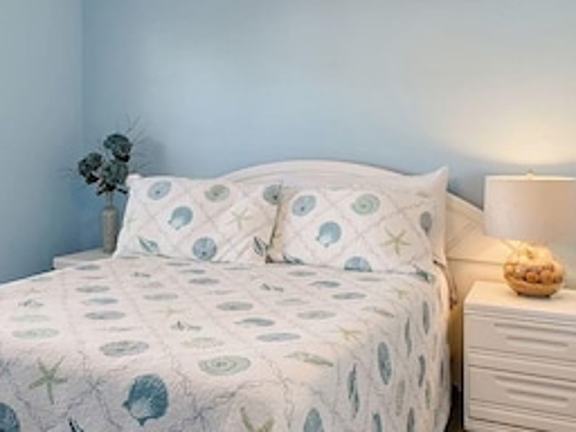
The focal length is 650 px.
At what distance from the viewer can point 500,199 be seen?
283 cm

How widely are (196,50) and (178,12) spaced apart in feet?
0.90

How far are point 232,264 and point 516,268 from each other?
123 cm

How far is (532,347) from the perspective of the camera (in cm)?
280

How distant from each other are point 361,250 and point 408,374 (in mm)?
652

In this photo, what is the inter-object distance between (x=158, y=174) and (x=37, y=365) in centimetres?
237

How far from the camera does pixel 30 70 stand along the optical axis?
146 inches

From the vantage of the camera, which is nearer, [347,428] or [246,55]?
[347,428]

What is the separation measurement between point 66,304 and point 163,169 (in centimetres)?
189

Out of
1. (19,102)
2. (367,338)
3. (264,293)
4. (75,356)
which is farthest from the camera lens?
(19,102)

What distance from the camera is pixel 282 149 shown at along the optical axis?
367 cm

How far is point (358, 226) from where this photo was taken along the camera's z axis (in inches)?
115

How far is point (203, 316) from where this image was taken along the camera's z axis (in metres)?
2.14

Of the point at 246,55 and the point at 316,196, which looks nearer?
the point at 316,196

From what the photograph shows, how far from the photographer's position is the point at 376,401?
6.72 feet

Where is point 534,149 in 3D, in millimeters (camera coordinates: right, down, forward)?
(1153, -330, 3186)

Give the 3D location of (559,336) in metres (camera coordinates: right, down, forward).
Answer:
(1.06, 0.46, 2.76)

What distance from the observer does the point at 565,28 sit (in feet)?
10.1

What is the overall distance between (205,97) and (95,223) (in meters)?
1.15

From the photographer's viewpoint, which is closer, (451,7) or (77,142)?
(451,7)

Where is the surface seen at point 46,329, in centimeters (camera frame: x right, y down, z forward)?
(-72, 33, 191)

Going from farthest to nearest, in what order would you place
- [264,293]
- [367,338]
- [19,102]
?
1. [19,102]
2. [264,293]
3. [367,338]

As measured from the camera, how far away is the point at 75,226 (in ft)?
13.8
